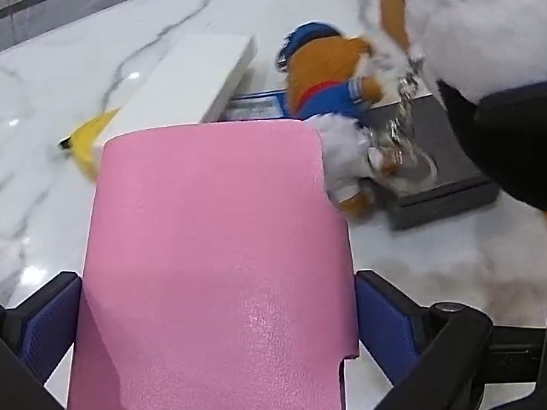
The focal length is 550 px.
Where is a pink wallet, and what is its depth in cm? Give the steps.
Position in the image: (217, 285)
Endpoints: (83, 288), (353, 280)
Span in pixels = √((353 − 83)² + (288 − 280)²) = 270 px
Real span ≈ 6.7 cm
Distance = focal length × real span / span in pixels = 550 × 6.7 / 270 = 13.6 cm
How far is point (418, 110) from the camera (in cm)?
32.2
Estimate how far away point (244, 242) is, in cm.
13.4
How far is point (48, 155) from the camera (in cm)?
38.8
